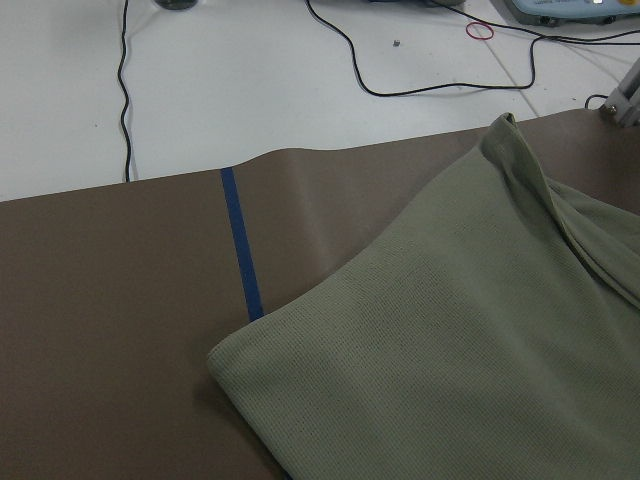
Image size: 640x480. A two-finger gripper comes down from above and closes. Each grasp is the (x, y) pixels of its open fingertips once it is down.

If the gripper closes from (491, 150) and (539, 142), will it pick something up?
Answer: Yes

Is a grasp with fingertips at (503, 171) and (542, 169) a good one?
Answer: Yes

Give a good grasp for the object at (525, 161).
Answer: [[490, 159], [550, 165]]

